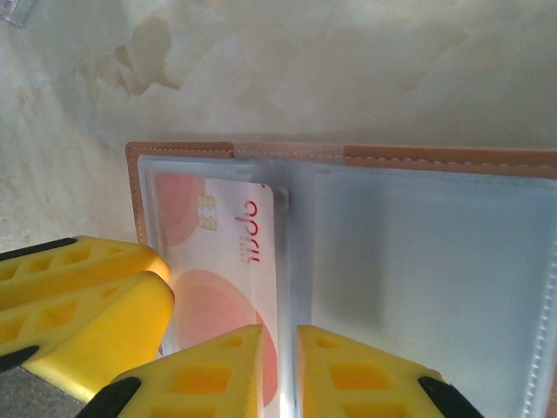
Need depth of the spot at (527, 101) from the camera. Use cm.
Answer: The camera is separated from the spot at (527, 101) by 6.5 centimeters.
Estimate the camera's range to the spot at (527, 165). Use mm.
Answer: From the viewpoint of this photo, the spot at (527, 165) is 67 millimeters away.
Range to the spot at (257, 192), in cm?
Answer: Measured from the camera, the spot at (257, 192) is 9.6 centimeters away.
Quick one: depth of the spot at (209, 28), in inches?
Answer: The depth of the spot at (209, 28) is 4.4 inches.
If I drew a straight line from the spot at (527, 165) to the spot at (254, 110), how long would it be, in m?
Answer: The 3D distance between the spot at (527, 165) and the spot at (254, 110) comes to 0.073 meters.
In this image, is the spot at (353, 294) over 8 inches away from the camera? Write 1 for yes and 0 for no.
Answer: 0
